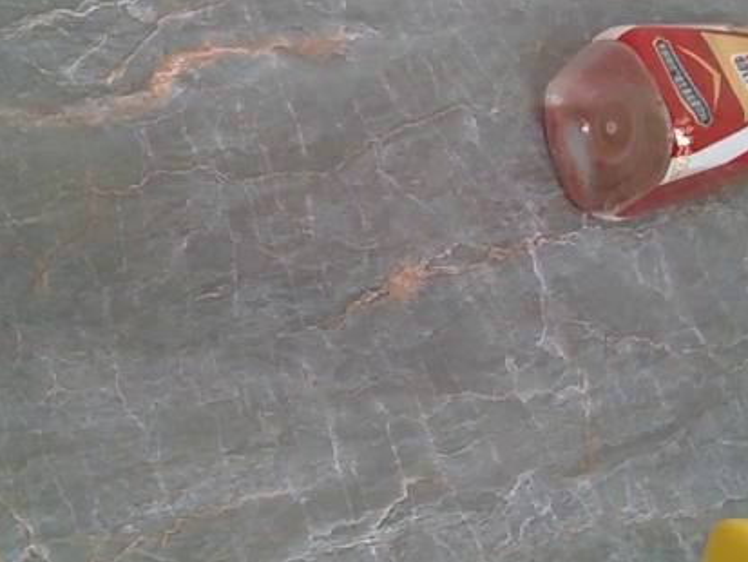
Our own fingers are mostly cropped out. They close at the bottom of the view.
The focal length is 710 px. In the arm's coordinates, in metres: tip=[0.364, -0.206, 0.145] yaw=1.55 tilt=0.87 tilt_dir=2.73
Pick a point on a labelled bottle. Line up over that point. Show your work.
Labelled bottle: at (661, 115)
Where the gripper would land: (168, 544)
Error right in the image ≈ 0.154 m
Error up in the image ≈ 0.143 m
Image right, in the arm's axes = (cos(yaw), sin(yaw)) = (cos(1.55), sin(1.55)) = (0.021, 1.000)
Image up, in the arm's axes = (-sin(yaw), cos(yaw)) = (-1.000, 0.021)
Move = error right * image right + error up * image up = 0.154 * (0.021, 1.000) + 0.143 * (-1.000, 0.021) = (-0.140, 0.157) m
Target = tip + move = (0.364, -0.206) + (-0.140, 0.157) = (0.224, -0.049) m
Length of the move = sqrt((-0.140)^2 + 0.157^2) = 0.210 m
Lined up before moving (within 0.02 m)? 0.210 >= 0.02, so no
